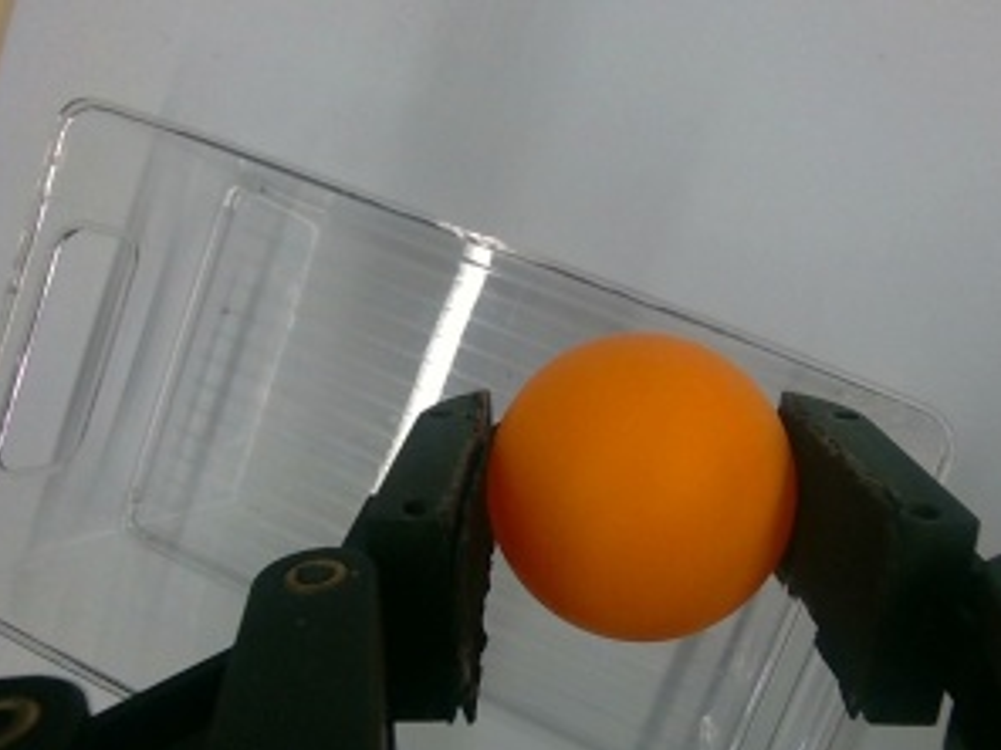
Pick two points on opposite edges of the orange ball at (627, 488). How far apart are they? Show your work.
Actual size ≈ 3.5 cm
Edges: (488, 488), (793, 488)
Size in the image = 793 − 488 = 305 px
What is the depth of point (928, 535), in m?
0.065
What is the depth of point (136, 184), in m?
0.301
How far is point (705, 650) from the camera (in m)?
0.263
